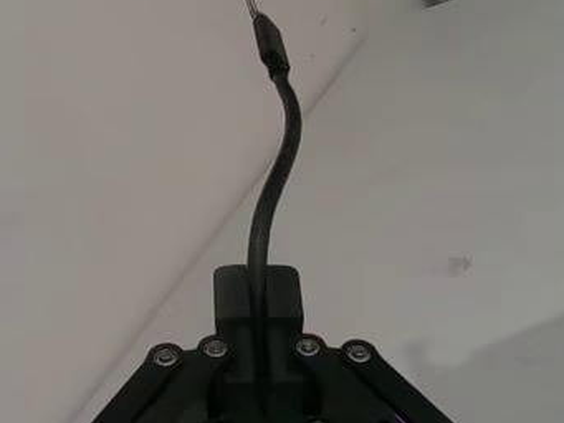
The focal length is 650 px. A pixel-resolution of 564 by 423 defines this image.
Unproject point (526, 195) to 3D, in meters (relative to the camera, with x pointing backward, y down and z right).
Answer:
(-0.534, -0.012, 0.194)

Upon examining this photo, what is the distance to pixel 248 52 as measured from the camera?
77.5 cm

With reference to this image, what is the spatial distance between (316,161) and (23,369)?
15.61 inches

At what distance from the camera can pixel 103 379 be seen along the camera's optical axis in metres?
0.566

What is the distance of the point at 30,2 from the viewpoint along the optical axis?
551mm

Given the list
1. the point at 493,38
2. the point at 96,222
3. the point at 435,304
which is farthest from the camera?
the point at 493,38

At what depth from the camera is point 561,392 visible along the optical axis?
365 mm

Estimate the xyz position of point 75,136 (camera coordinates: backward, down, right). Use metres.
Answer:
(-0.577, -0.068, -0.186)

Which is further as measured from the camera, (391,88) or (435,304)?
(391,88)

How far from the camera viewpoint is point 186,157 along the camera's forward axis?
2.243 feet

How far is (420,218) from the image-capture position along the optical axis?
57.6 centimetres

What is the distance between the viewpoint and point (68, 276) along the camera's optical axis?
21.79 inches

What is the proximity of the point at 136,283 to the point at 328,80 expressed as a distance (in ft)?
1.435

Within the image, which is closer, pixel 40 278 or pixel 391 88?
pixel 40 278

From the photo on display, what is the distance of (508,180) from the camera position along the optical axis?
563 millimetres

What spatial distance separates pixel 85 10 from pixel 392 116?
36.4 cm

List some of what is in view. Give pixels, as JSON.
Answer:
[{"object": "cable", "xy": [277, 172]}]

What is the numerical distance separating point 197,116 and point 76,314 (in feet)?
0.850
